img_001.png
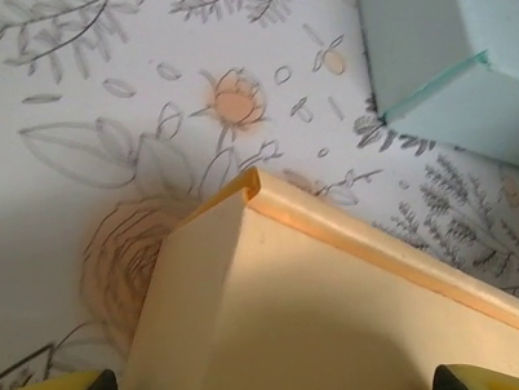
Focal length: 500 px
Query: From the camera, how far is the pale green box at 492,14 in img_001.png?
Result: approximately 15.7 centimetres
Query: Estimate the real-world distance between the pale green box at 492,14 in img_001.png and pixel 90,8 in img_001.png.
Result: approximately 12.0 centimetres
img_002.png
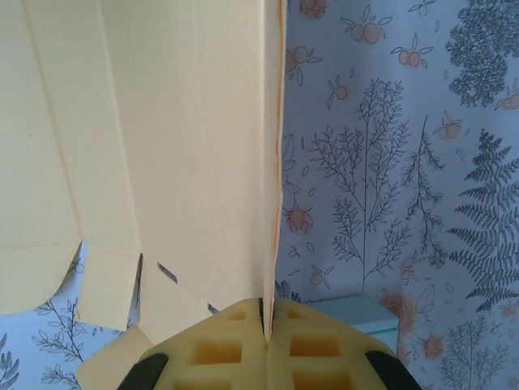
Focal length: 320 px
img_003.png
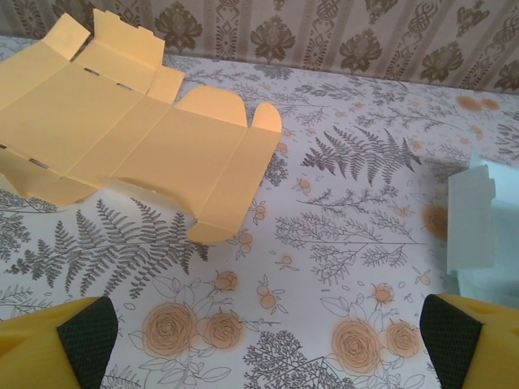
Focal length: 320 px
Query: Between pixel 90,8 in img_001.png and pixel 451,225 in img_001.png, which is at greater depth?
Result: pixel 451,225 in img_001.png
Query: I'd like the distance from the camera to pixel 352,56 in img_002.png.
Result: approximately 20.9 centimetres
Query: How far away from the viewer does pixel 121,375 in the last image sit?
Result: approximately 21.8 centimetres
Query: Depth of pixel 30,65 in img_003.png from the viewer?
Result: approximately 36.1 centimetres
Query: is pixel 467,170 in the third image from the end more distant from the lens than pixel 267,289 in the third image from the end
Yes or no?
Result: yes
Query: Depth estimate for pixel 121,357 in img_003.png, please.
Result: approximately 22.4 centimetres
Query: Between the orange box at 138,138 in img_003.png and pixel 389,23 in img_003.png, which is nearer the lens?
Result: the orange box at 138,138 in img_003.png
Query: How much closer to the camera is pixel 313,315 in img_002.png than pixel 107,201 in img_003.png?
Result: 22.0 centimetres
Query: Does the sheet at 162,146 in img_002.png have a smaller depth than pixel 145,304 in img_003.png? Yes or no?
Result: yes
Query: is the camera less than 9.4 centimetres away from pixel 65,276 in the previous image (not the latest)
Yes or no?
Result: no
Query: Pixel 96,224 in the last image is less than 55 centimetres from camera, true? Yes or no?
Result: yes
